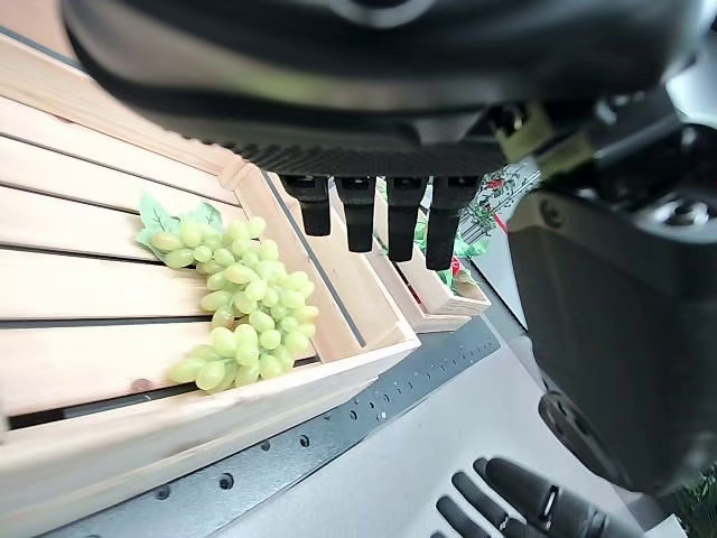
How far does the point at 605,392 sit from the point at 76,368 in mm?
303

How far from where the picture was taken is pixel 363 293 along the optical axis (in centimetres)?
39.5

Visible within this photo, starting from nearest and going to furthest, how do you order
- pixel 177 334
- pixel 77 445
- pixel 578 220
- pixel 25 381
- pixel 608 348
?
pixel 578 220 → pixel 608 348 → pixel 77 445 → pixel 25 381 → pixel 177 334

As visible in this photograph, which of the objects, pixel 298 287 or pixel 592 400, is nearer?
pixel 592 400

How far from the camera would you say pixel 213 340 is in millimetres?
282

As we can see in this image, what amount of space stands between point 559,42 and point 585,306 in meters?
0.056

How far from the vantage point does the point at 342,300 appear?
0.407 metres

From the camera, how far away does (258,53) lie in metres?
0.047

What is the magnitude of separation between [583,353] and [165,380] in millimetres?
284

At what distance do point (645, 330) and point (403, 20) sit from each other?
80mm

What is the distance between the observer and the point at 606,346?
9.3 centimetres

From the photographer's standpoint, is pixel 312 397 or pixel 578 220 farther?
pixel 312 397

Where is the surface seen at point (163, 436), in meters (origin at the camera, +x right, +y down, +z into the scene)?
(-0.109, 0.080, 0.173)

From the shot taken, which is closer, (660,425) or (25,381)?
(660,425)

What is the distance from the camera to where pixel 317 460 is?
34.2 centimetres

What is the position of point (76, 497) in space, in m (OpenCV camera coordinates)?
(-0.155, 0.113, 0.172)

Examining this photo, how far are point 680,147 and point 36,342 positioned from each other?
12.86 inches

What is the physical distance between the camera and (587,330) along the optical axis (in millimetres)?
87

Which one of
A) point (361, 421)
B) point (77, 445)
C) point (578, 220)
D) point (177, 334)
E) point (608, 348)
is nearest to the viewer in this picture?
point (578, 220)

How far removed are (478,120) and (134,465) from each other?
234 millimetres

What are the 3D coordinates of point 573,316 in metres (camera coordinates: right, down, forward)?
(0.049, 0.009, 0.084)

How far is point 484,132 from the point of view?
0.060m

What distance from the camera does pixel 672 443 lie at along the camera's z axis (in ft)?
0.352
